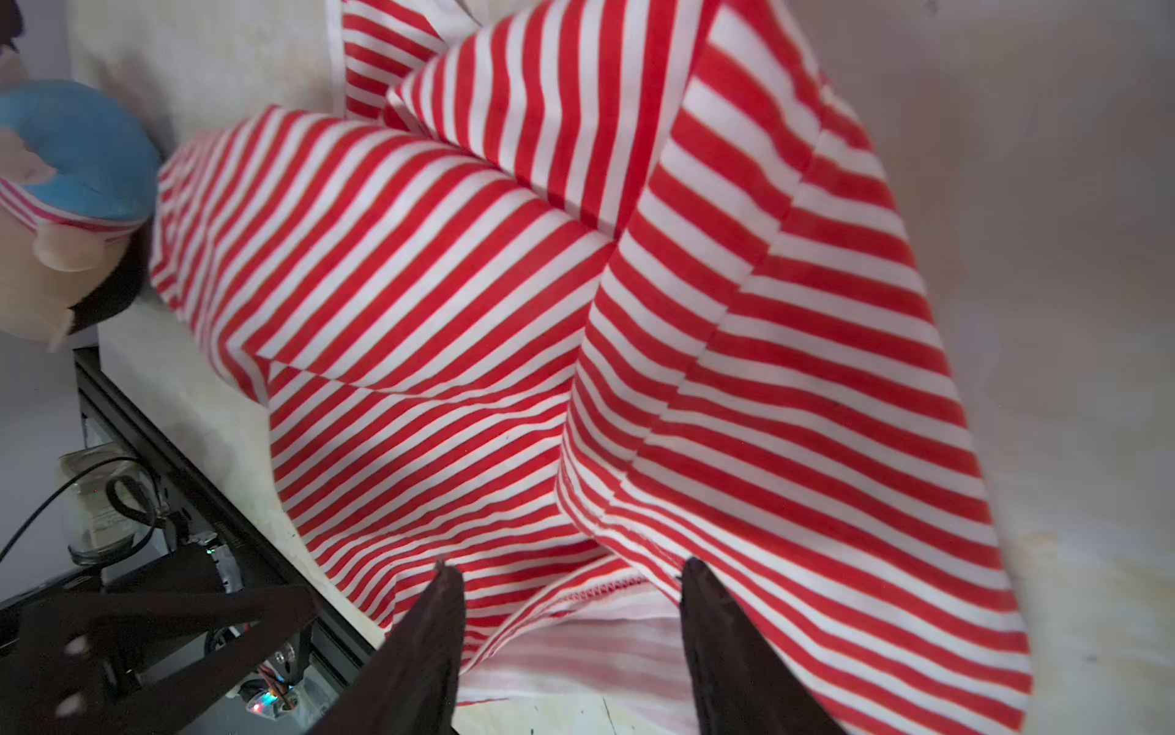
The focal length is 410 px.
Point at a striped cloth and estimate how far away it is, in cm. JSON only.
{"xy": [569, 312], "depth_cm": 12.1}
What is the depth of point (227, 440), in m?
0.321
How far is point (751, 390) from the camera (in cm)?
11.4
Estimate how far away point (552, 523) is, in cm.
17.4
